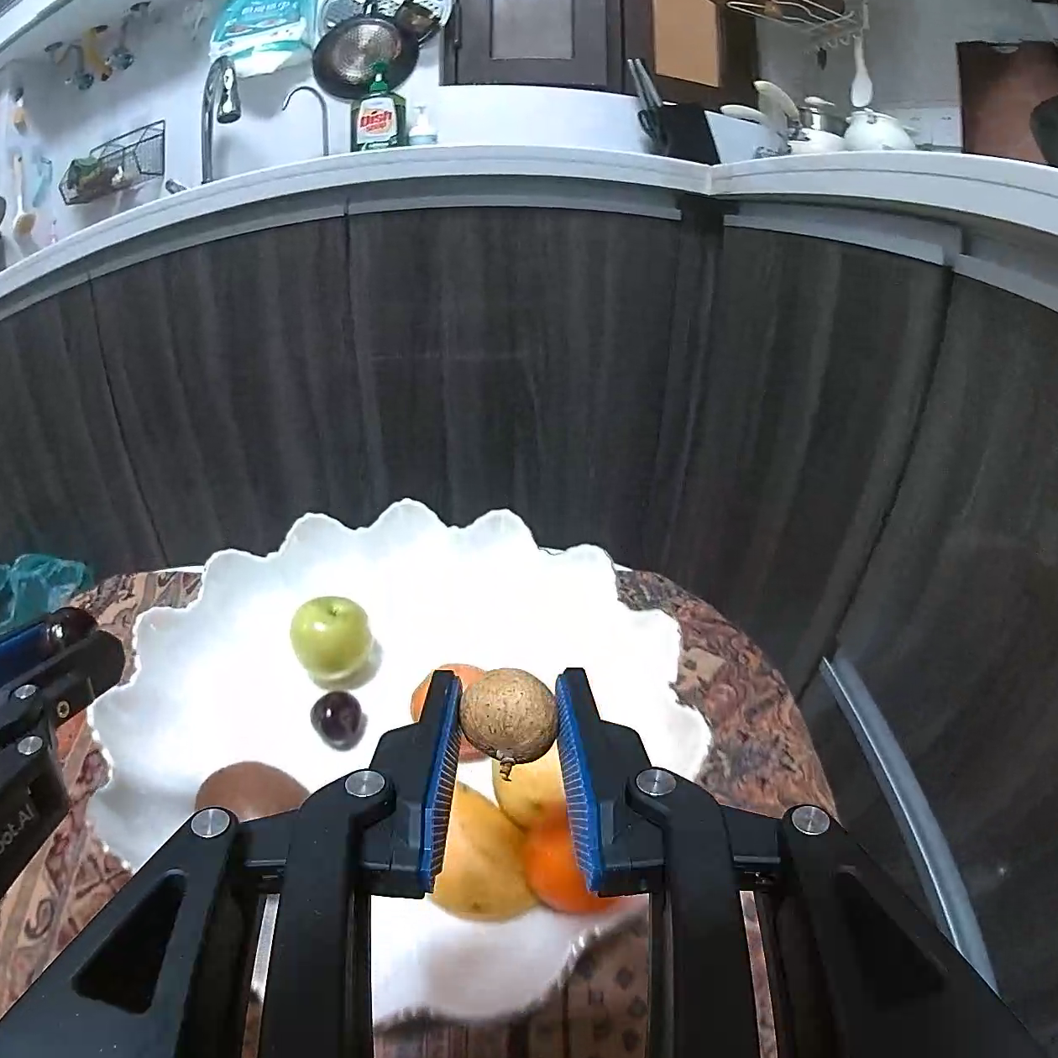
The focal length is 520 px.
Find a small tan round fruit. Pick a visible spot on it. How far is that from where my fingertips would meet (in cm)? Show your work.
Where the fingertips would meet: at (511, 691), depth ≈ 12.9 cm
Small tan round fruit: at (510, 719), depth ≈ 10.5 cm
Forward = object depth − fingertip depth = 10.5 − 12.9 = -2.4 cm
Right of the fingertips ≈ 0.0 cm
Down from the fingertips ≈ -0.1 cm
Straight-line distance = √(forward² + right² + down²) = √((-2.4)² + 0.0² + (-0.1)²) = 2.4 cm
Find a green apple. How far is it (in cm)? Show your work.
Pixel: (328, 631)
Edges: (321, 597), (340, 678)
Apparent size = √((340 − 321)² + (678 − 597)²) = 83 px
Actual size ≈ 4.5 cm
Depth = focal length × actual size ÷ apparent size = 520 × 4.5 ÷ 83 = 28.2 cm
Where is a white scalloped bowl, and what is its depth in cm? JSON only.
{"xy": [221, 692], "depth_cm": 25.3}
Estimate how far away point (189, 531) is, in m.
0.726
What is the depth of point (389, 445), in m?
0.671
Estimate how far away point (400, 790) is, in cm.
7.4
